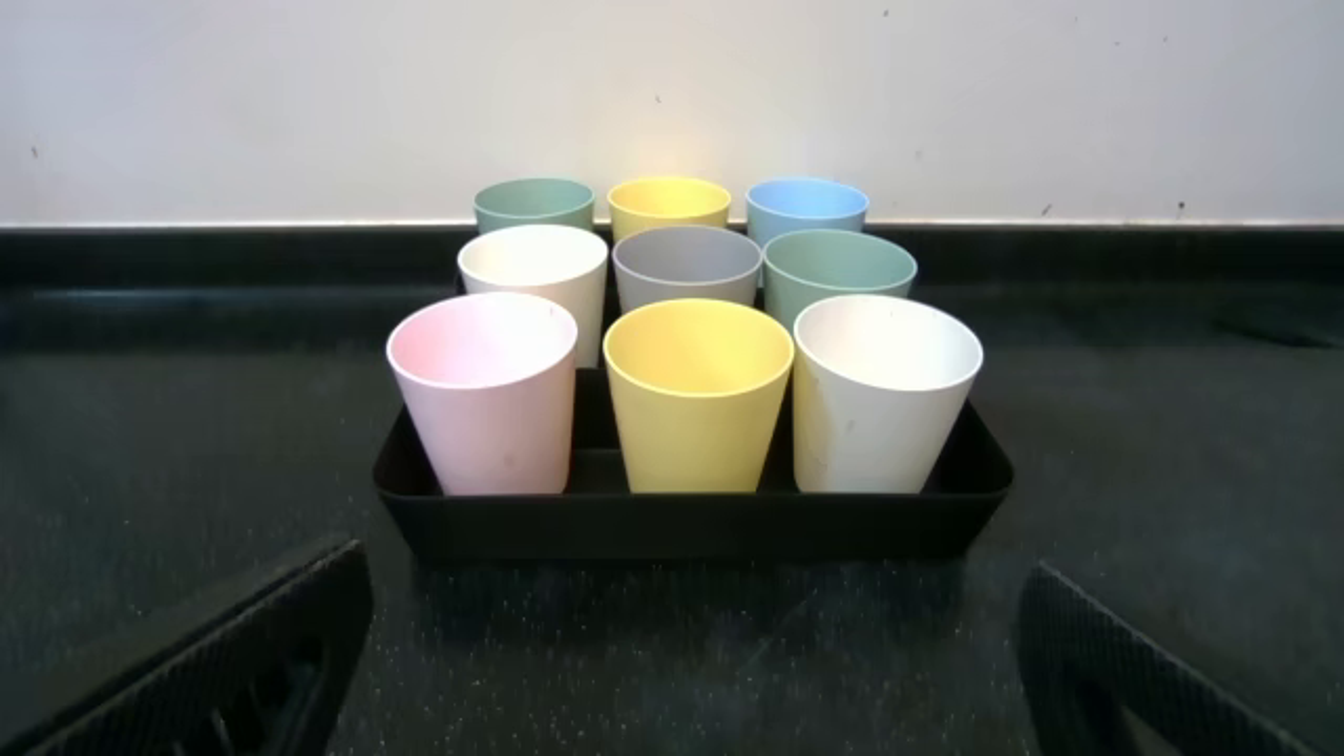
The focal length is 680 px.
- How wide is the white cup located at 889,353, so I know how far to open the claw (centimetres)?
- Approximately 6.3 centimetres
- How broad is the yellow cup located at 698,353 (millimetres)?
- Approximately 63 millimetres
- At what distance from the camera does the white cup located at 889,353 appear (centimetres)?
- Approximately 30.0 centimetres
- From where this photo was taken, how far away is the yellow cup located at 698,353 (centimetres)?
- Approximately 29.8 centimetres
